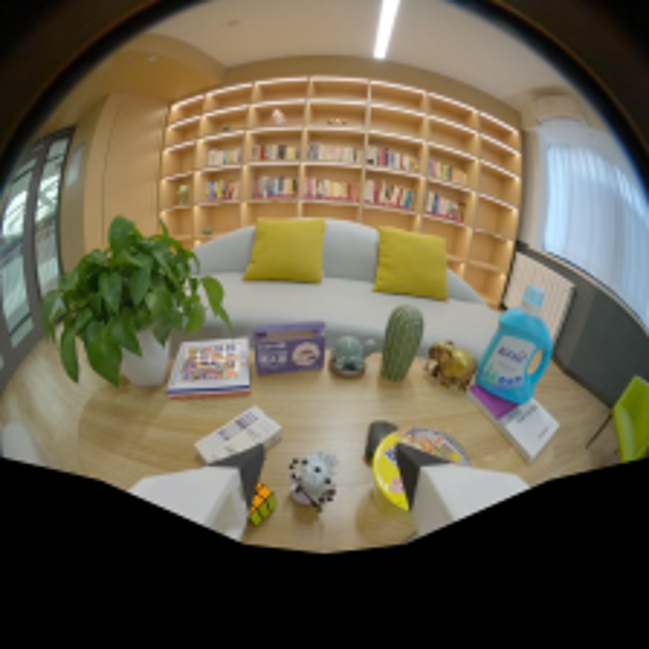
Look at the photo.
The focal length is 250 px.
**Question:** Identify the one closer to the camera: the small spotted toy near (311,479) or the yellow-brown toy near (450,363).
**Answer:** The small spotted toy is in front.

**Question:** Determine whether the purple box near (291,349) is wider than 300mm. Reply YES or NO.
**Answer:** NO

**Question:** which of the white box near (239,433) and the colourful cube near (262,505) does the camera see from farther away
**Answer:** The more distant is the white box.

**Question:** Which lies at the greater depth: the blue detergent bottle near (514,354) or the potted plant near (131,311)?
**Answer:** I'd go with the blue detergent bottle.

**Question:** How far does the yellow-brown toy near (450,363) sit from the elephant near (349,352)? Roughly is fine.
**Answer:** approx 237mm

